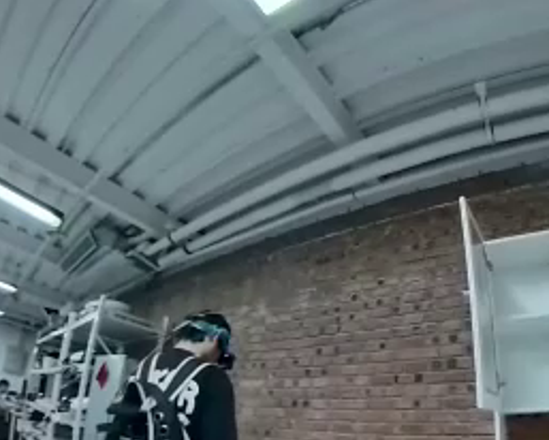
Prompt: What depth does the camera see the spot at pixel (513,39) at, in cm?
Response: Roughly 131.7 cm from the viewpoint.

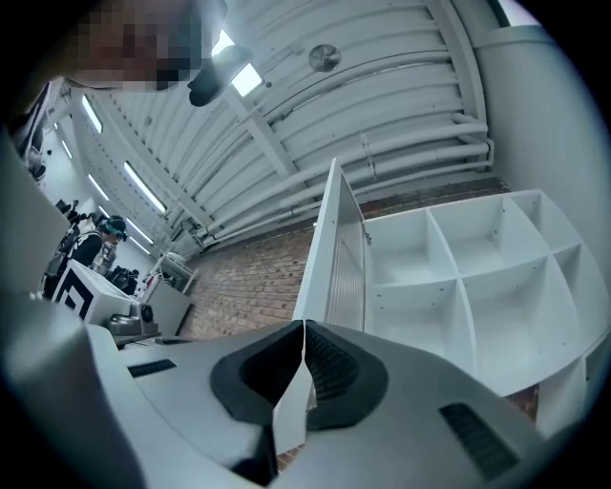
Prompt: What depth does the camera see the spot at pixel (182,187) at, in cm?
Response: Roughly 195.0 cm from the viewpoint.

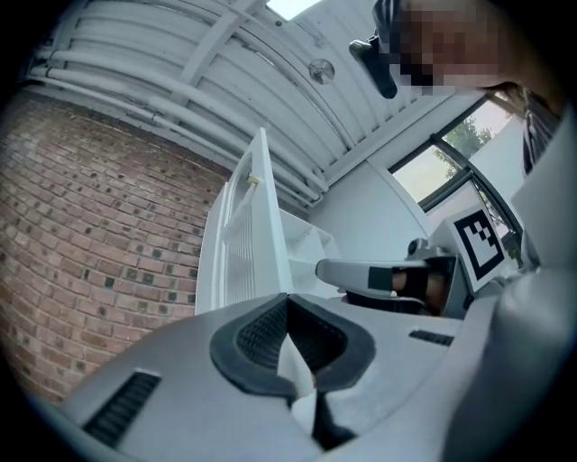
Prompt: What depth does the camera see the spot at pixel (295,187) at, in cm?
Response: Roughly 154.6 cm from the viewpoint.

